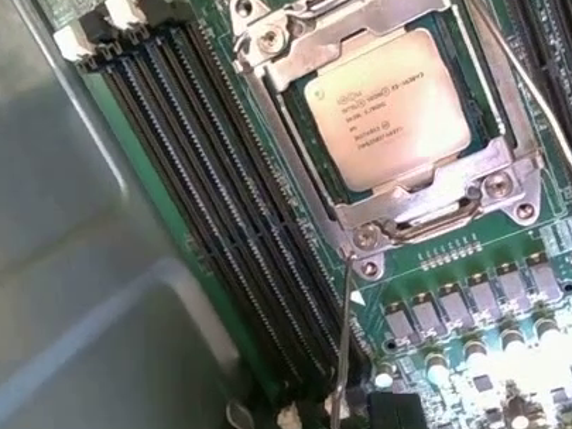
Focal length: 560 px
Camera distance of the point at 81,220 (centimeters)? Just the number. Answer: 17.6
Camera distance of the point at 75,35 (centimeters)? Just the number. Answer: 17.5
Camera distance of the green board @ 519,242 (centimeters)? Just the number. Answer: 17.7
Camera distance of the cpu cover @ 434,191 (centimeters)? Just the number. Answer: 17.1
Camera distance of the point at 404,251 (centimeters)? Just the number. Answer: 18.8
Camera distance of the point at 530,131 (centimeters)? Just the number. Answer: 16.5
